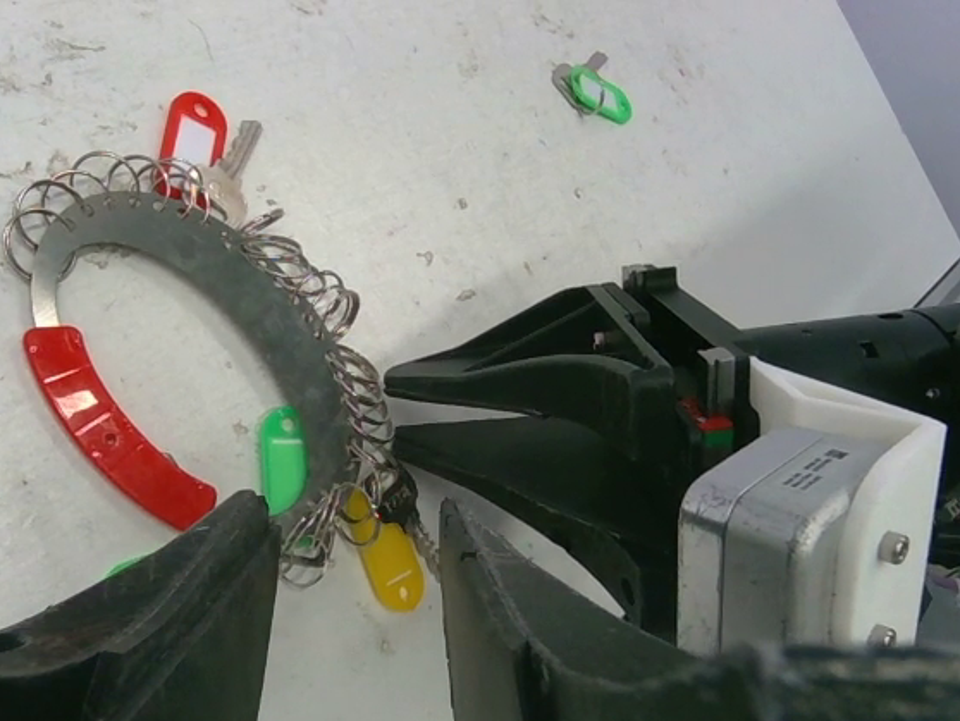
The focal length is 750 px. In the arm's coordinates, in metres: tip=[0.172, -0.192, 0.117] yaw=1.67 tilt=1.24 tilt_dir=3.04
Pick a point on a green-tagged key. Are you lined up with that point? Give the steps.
Green-tagged key: at (283, 446)
Going straight down, the gripper lands at: (193, 559)
Offset right in the image ≈ 0.027 m
Offset up in the image ≈ 0.041 m
Image right, in the arm's axes = (cos(yaw), sin(yaw)) = (cos(1.67), sin(1.67)) = (-0.099, 0.995)
Image up, in the arm's axes = (-sin(yaw), cos(yaw)) = (-0.995, -0.099)
Move = offset right * image right + offset up * image up = 0.027 * (-0.099, 0.995) + 0.041 * (-0.995, -0.099) = (-0.043, 0.023) m
New position = tip + move = (0.172, -0.192) + (-0.043, 0.023) = (0.129, -0.169) m
Length of the move = sqrt((-0.043)^2 + 0.023^2) = 0.049 m
Lined up (within 0.02 m)? 0.049 >= 0.02, so no
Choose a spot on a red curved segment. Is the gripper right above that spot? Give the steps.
Red curved segment: at (171, 494)
Going straight down, the gripper lands at: (193, 559)
Offset right in the image ≈ -0.010 m
Offset up in the image ≈ 0.019 m
Image right, in the arm's axes = (cos(yaw), sin(yaw)) = (cos(1.67), sin(1.67)) = (-0.099, 0.995)
Image up, in the arm's axes = (-sin(yaw), cos(yaw)) = (-0.995, -0.099)
Move = offset right * image right + offset up * image up = -0.010 * (-0.099, 0.995) + 0.019 * (-0.995, -0.099) = (-0.018, -0.012) m
New position = tip + move = (0.172, -0.192) + (-0.018, -0.012) = (0.154, -0.204) m
Length of the move = sqrt((-0.018)^2 + (-0.012)^2) = 0.022 m
Lined up (within 0.02 m)? 0.022 >= 0.02, so no
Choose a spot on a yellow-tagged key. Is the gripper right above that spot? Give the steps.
Yellow-tagged key: at (389, 558)
Going straight down, the gripper lands at: (193, 559)
Offset right in the image ≈ 0.072 m
Offset up in the image ≈ 0.006 m
Image right, in the arm's axes = (cos(yaw), sin(yaw)) = (cos(1.67), sin(1.67)) = (-0.099, 0.995)
Image up, in the arm's axes = (-sin(yaw), cos(yaw)) = (-0.995, -0.099)
Move = offset right * image right + offset up * image up = 0.072 * (-0.099, 0.995) + 0.006 * (-0.995, -0.099) = (-0.013, 0.071) m
New position = tip + move = (0.172, -0.192) + (-0.013, 0.071) = (0.159, -0.121) m
Length of the move = sqrt((-0.013)^2 + 0.071^2) = 0.072 m
Lined up (within 0.02 m)? 0.072 >= 0.02, so no
